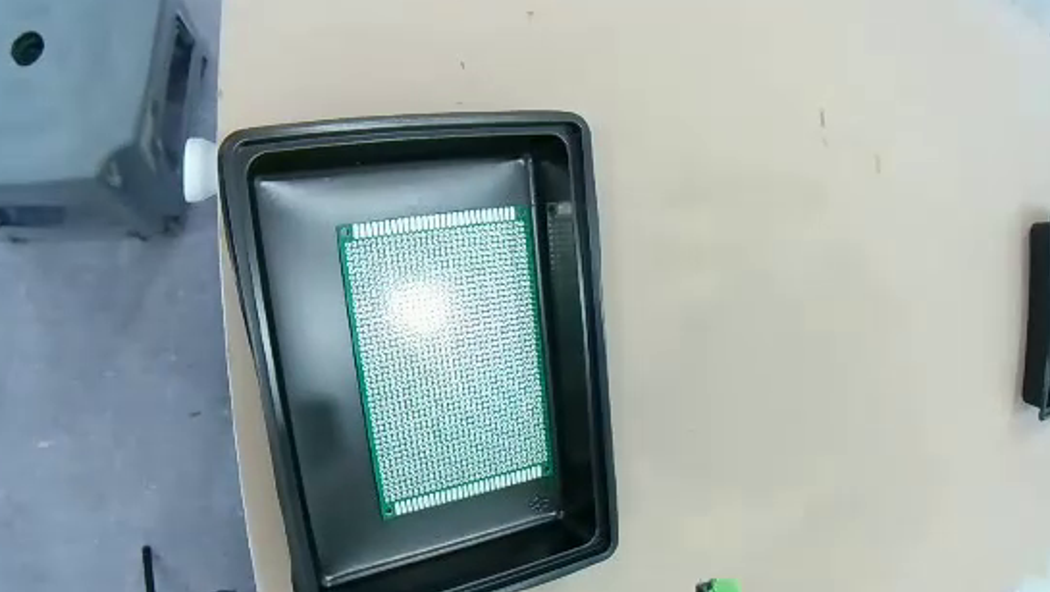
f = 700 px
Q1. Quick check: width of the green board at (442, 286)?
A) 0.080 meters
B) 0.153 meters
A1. A

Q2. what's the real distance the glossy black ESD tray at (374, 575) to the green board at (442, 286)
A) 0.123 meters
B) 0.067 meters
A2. A

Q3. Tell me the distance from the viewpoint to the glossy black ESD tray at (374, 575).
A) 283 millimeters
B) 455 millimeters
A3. A

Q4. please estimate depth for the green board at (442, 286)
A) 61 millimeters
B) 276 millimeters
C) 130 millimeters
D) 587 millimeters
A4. B

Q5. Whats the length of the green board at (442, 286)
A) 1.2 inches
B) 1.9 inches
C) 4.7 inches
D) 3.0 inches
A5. C

